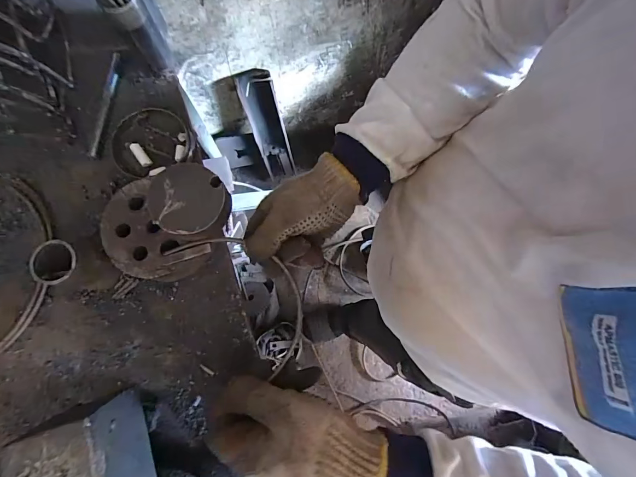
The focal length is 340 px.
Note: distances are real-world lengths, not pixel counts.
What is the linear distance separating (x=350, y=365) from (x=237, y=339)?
95.1 centimetres

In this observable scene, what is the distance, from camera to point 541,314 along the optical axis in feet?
0.655

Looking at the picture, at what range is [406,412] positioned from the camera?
1.170 metres

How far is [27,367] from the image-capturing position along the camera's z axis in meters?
0.364

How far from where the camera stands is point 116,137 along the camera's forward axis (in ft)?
1.346

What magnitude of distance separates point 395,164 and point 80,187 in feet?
1.204

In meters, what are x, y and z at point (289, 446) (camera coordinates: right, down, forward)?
(-0.021, 0.151, 0.247)

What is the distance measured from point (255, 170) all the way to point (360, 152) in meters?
1.016

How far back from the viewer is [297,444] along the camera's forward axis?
0.247 meters

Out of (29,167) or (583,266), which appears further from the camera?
(29,167)

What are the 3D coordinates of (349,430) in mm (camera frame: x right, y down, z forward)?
(24, 145, 255)

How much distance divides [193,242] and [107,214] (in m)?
0.101

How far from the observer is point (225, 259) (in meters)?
0.382

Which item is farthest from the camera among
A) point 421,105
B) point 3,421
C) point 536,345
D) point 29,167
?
point 29,167

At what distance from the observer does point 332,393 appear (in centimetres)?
118.4

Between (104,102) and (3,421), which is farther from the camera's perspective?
(104,102)

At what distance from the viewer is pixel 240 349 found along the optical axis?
36.2cm

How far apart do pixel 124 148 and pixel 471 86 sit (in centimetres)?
38.8

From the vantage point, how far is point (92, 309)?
1.229 feet

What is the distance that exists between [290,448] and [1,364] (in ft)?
1.115

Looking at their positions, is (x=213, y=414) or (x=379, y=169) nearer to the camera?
(x=213, y=414)

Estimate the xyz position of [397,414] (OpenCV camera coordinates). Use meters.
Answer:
(0.276, 0.608, 1.171)

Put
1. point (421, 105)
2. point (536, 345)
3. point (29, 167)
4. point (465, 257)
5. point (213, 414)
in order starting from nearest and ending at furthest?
point (536, 345) < point (465, 257) < point (213, 414) < point (421, 105) < point (29, 167)
